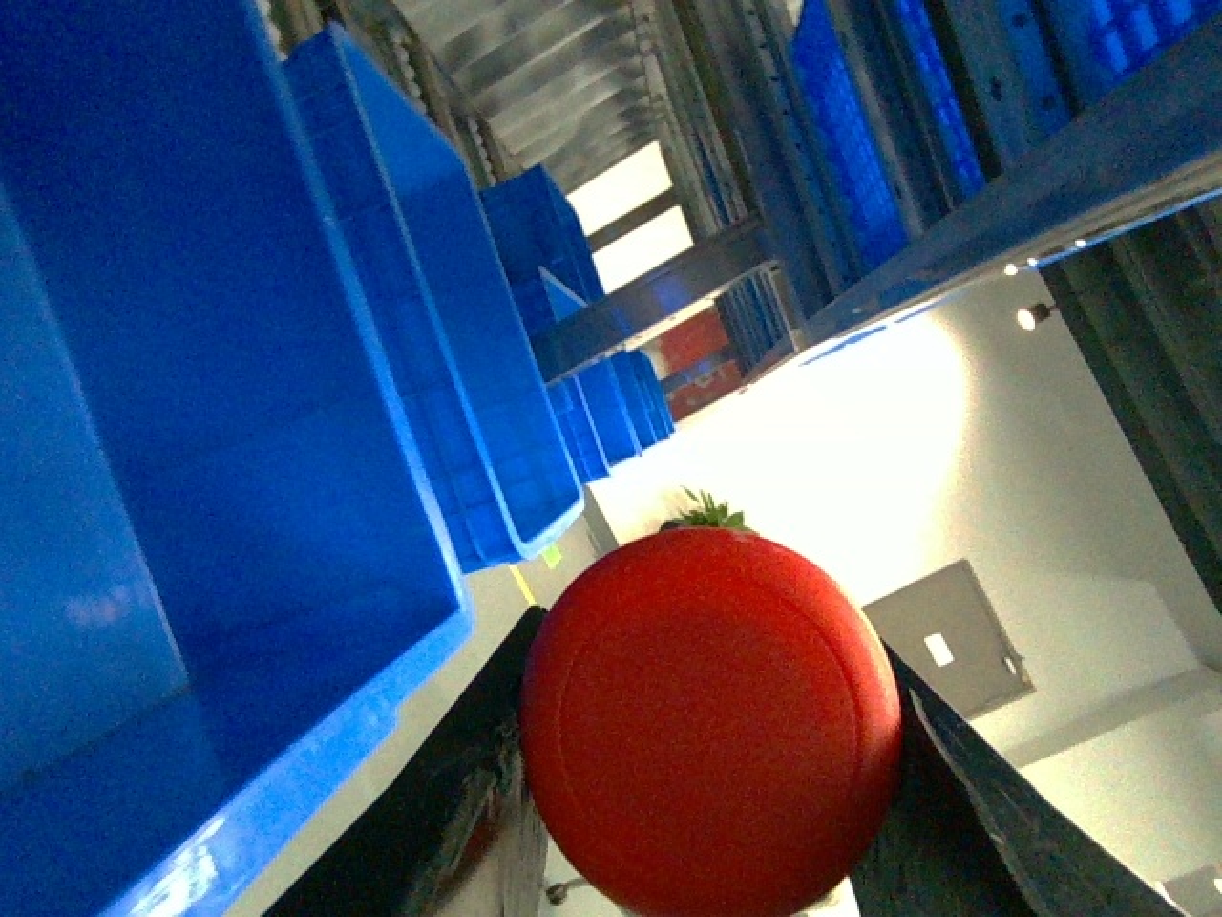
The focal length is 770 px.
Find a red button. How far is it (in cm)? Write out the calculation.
Location: (713, 700)
Edges: (522, 721), (900, 721)
Span in the image = 900 - 522 = 378 px
Physical span ≈ 3.7 cm
Distance from the camera = focal length * physical span / span in the image = 770 * 3.7 / 378 = 7.5 cm
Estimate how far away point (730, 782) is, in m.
0.072
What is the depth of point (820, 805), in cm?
7.2
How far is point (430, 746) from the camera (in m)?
0.072
